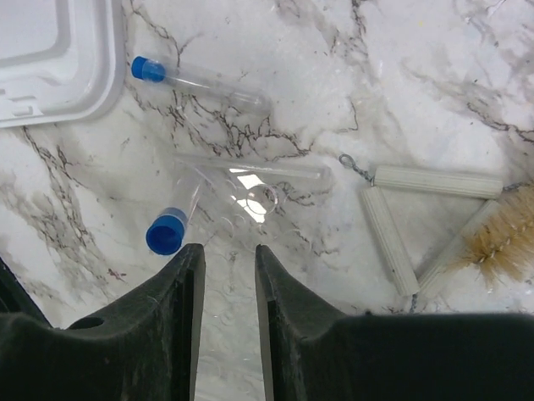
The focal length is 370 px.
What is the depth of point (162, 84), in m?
0.22
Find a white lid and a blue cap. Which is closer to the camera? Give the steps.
White lid: at (31, 71), depth ≈ 23.4 cm
Blue cap: at (148, 69), depth ≈ 20.9 cm
Comparison: 20.9 < 23.4
Closer to the camera: blue cap
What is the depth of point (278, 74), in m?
0.20
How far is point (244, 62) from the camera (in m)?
0.20
